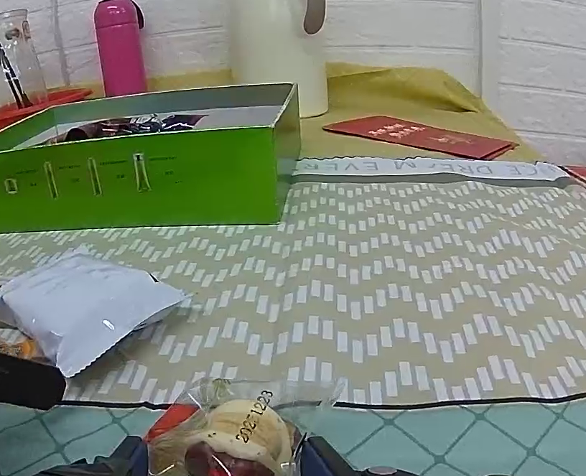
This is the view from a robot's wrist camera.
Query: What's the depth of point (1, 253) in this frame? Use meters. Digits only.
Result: 0.352
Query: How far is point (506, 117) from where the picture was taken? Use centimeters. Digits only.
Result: 80.6
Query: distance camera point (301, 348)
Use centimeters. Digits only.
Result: 23.3
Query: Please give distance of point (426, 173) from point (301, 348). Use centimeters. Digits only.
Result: 27.4
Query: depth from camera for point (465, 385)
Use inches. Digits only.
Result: 8.2
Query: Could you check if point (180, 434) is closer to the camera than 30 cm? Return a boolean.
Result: True
